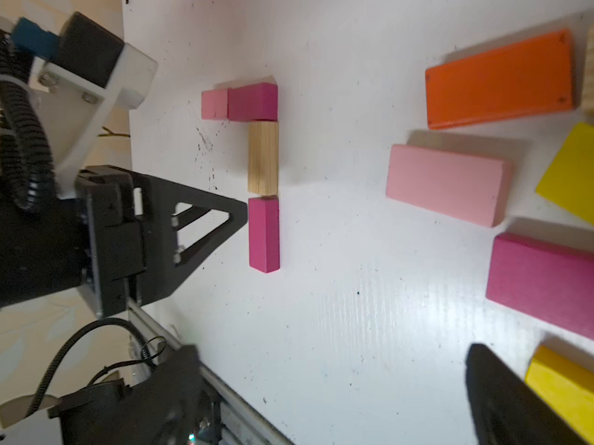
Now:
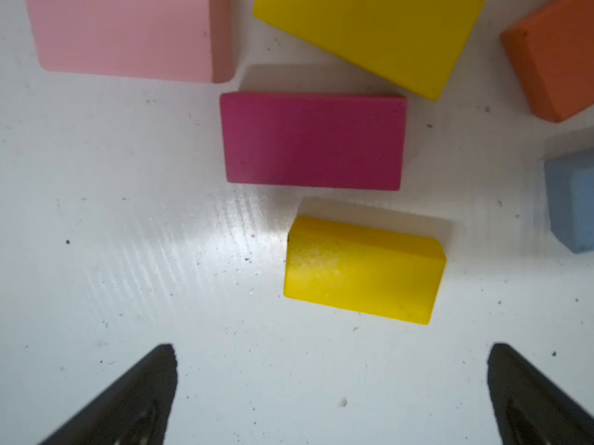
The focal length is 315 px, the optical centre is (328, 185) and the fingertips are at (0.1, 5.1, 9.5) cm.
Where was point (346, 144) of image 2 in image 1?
out of view
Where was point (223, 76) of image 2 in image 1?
[496, 222]
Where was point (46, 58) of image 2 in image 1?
[389, 192]
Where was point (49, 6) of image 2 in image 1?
[401, 168]
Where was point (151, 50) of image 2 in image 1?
[452, 201]
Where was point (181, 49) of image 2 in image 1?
[473, 203]
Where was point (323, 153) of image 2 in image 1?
[582, 304]
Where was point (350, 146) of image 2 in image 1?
out of view
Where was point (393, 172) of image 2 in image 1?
out of view
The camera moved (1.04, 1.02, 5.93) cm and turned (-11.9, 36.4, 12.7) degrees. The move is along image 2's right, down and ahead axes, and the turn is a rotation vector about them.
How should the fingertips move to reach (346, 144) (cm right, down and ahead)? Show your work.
Same point in image 1: out of view, so can't triangulate
Depth ≈ 10.4 cm
Right of the camera = (x - centre x) × depth / focal length = (346 - 328) × 10.4 / 315 = 0.6 cm
Down from the camera = (y - centre y) × depth / focal length = (144 - 185) × 10.4 / 315 = -1.4 cm
From the fingertips = (right, down, depth) - fingertips = (0.6, -1.4, 10.4) - (0.1, 5.1, 9.5) = (0.5, -6.5, 0.9) cm
Would the fingertips close on that exact spot? no
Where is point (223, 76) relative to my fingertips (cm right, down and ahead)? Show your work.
Same point in image 1: (496, 222)
Lens distortion: small, but non-square pixels can throw off triangulation
Depth ≈ 10.6 cm
Right of the camera ≈ -3.5 cm
Down from the camera ≈ -3.4 cm
From the fingertips = (right, down, depth) - fingertips = (-3.5, -3.4, 10.6) - (0.1, 5.1, 9.5) = (-3.6, -8.5, 1.1) cm
Would the fingertips close on that exact spot? no
